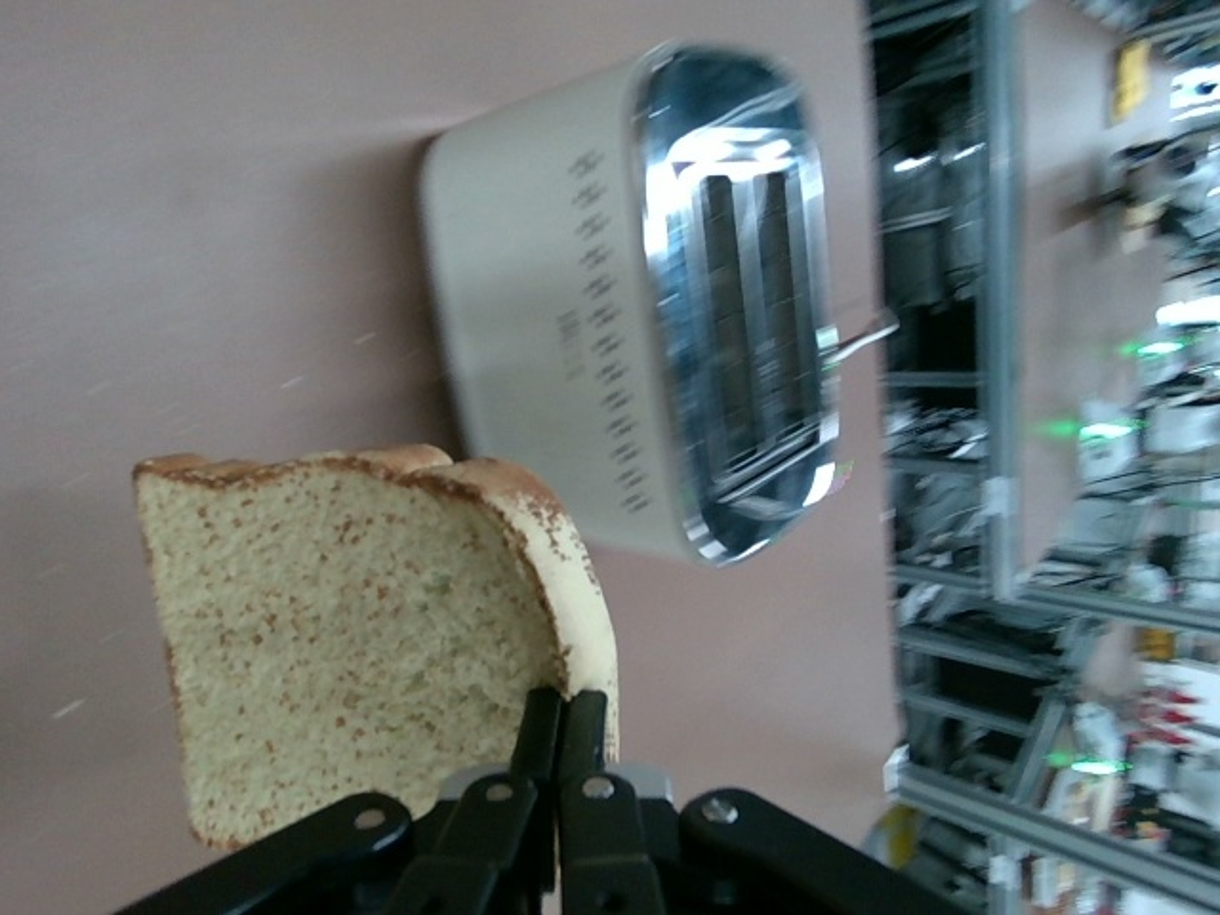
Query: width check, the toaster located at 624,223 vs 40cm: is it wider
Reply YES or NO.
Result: NO
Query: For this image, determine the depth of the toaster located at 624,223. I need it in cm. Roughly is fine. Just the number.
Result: 32
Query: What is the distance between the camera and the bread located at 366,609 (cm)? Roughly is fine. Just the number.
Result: 17
